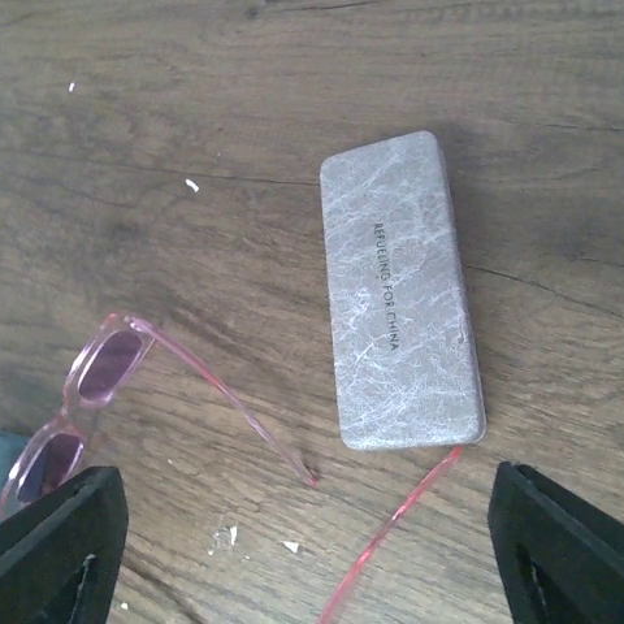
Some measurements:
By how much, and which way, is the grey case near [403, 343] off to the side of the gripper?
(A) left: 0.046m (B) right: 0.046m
B

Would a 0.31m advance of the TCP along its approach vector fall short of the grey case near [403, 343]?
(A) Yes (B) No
B

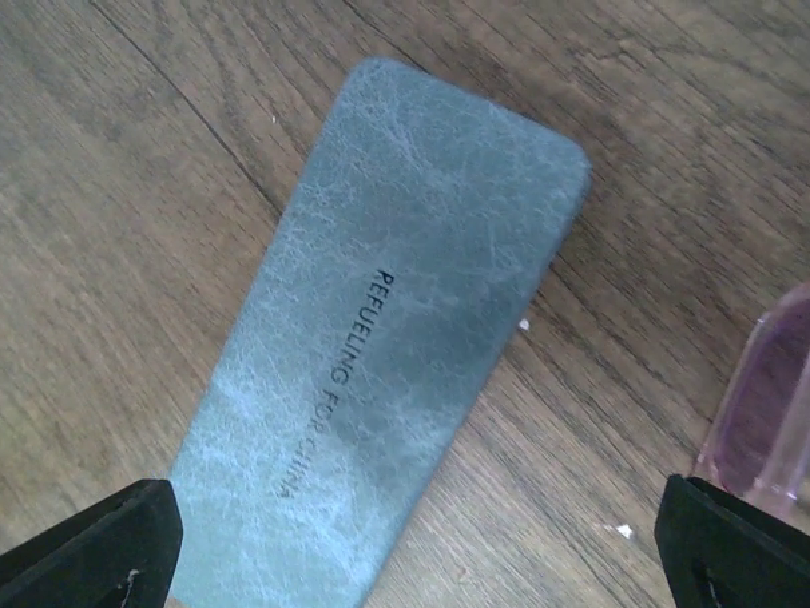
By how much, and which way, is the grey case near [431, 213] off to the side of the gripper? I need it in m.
right: 0.003m

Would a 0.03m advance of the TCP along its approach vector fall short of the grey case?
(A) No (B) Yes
B

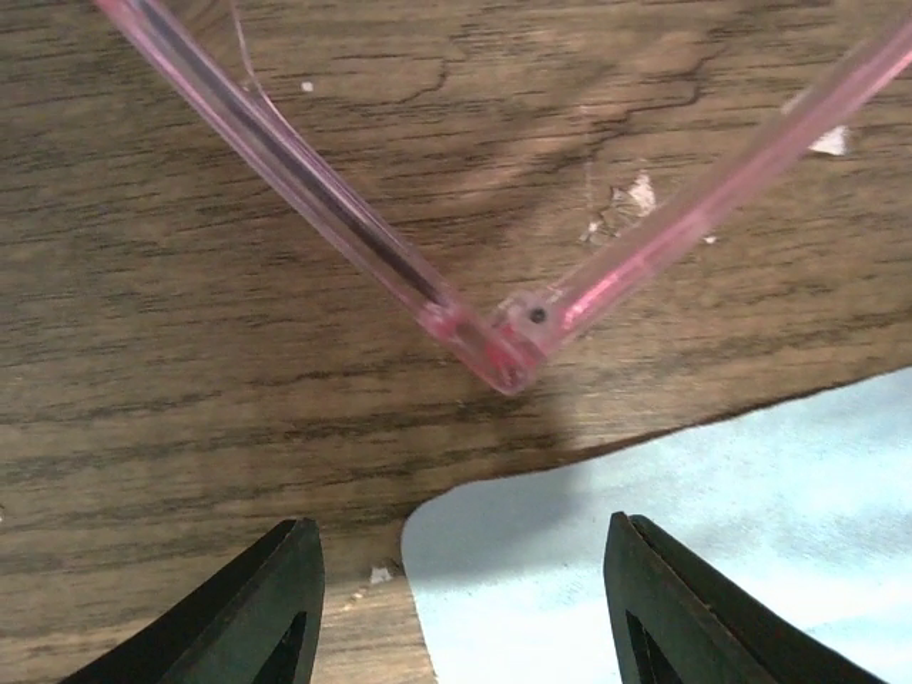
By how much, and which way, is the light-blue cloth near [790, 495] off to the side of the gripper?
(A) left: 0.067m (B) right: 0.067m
B

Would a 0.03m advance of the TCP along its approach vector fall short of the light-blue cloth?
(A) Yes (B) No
B

